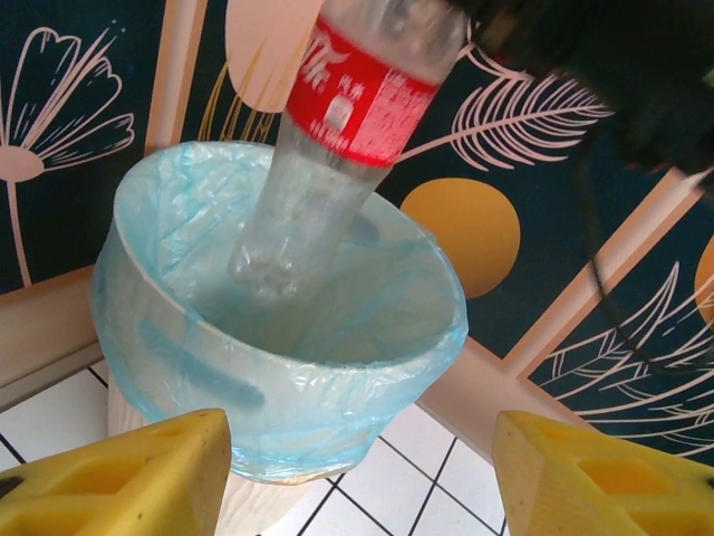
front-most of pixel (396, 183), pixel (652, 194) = Pixel (652, 194).
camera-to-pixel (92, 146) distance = 15 inches.
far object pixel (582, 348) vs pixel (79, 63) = Pixel (582, 348).
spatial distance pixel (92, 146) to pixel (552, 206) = 20 inches.
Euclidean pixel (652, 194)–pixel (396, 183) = 12 inches.
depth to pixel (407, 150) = 24 inches.
